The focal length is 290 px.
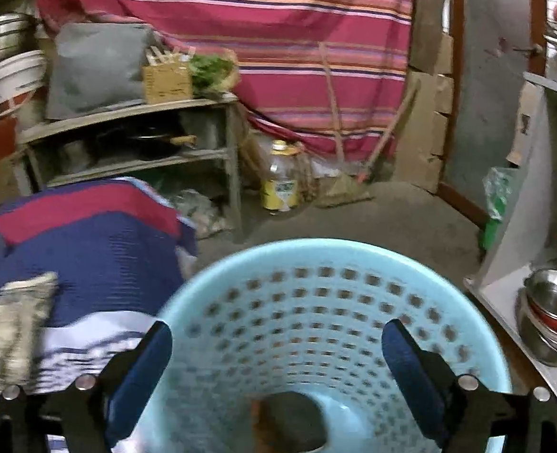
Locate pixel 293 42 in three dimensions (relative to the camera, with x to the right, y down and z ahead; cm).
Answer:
(7.4, -86.6, 118.2)

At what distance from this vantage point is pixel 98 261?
0.244 m

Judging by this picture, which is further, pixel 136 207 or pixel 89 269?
pixel 136 207

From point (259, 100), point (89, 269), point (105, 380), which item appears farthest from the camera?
point (259, 100)

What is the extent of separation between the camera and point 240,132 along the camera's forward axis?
1.180 meters

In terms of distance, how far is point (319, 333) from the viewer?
0.309m

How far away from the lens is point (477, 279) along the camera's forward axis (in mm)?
706

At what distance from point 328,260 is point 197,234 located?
937mm

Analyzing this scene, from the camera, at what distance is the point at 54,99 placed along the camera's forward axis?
815 mm

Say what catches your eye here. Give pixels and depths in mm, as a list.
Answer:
- light blue basket [321,289]: 285 mm

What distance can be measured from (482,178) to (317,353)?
141.0cm

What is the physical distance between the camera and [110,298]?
0.677 feet

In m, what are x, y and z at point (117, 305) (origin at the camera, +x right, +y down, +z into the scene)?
(-0.128, 0.061, 0.202)

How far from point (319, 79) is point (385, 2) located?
0.601 m

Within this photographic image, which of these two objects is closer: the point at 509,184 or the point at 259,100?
the point at 509,184

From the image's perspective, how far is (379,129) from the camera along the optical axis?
4.928ft

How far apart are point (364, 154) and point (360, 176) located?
0.409 ft

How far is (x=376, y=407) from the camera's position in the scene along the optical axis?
27.7 centimetres
